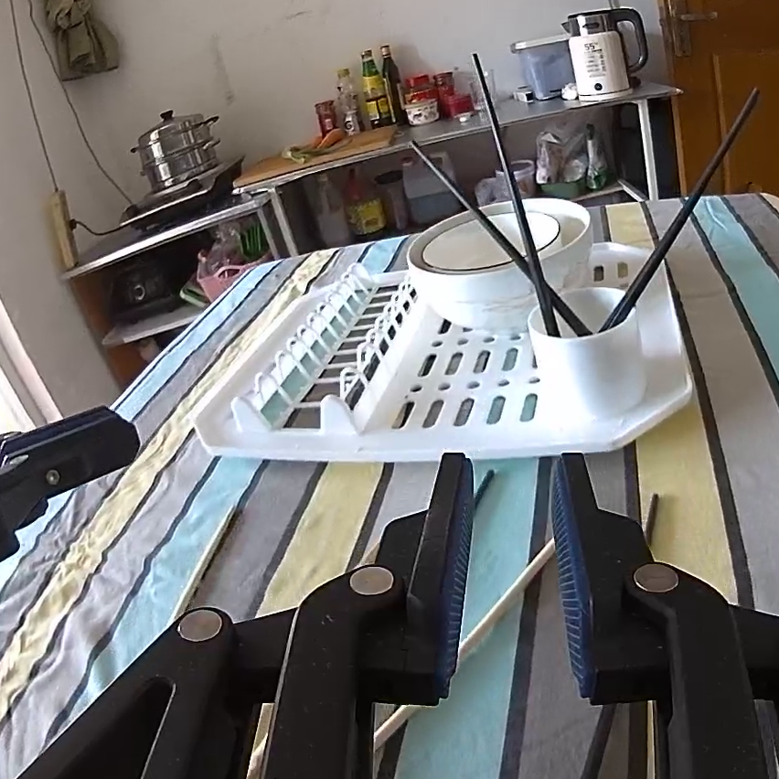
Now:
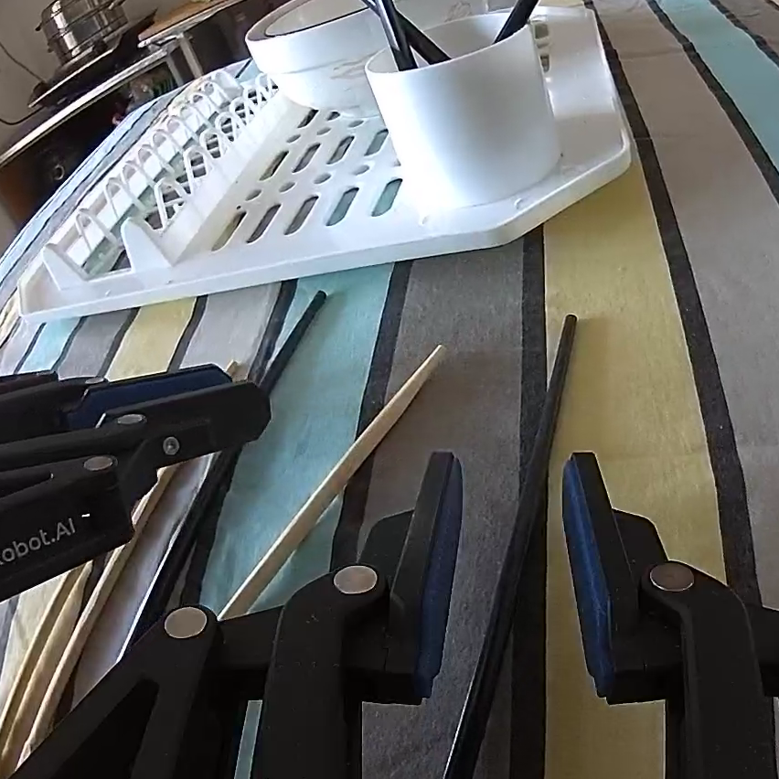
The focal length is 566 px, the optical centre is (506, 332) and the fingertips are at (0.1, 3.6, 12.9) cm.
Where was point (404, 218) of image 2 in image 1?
[546, 427]
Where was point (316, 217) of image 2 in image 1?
[477, 416]
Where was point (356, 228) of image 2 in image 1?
[510, 429]
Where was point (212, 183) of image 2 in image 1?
[381, 373]
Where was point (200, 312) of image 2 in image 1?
[388, 475]
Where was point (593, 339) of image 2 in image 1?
[668, 510]
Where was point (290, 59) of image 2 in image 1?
[453, 294]
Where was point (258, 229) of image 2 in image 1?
[429, 418]
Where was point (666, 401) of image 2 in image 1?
[710, 545]
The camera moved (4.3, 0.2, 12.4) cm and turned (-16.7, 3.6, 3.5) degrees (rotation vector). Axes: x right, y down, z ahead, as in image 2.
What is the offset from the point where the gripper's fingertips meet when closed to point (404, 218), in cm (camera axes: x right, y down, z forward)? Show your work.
In image 1: (546, 427)
Lens distortion: small
Without the rotation = (546, 427) rotated by (16.7, -3.6, -3.5) degrees = (511, 259)
Parallax in x = 511 − 404 = 107 px
Pixels from centre = 511 − 506 = 5 px
Depth = (focal length × move right − pixels from centre × move ahead) ÷ parallax = (566 × 4.3 − 5 × 12.4) ÷ 107 = (2433.8 − 62) ÷ 107 = 2371.8 ÷ 107 = 22.2 cm
Right of the camera = (x − centre x) × depth ÷ focal length = (404 − 506) × 22.2 ÷ 566 = -4.0 cm
Down from the camera = (y − centre y) × depth ÷ focal length = (218 − 332) × 22.2 ÷ 566 = -4.5 cm
From the fingertips = (right, down, depth) − fingertips = (-4.0, -4.5, 22.2) − (0.1, 3.6, 12.9) = (-4.1, -8.1, 9.3) cm
Is that point where the fingertips would close? no
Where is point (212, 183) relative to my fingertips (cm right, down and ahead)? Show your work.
In image 1: (381, 373)
Lens distortion: too large to triangulate
Estimated depth ≈ 27.9 cm
Right of the camera ≈ -16.5 cm
Down from the camera ≈ -8.4 cm
From the fingertips = (right, down, depth) − fingertips = (-16.5, -8.4, 27.9) − (0.1, 3.6, 12.9) = (-16.6, -12.0, 15.0) cm
Is that point where the fingertips would close? no
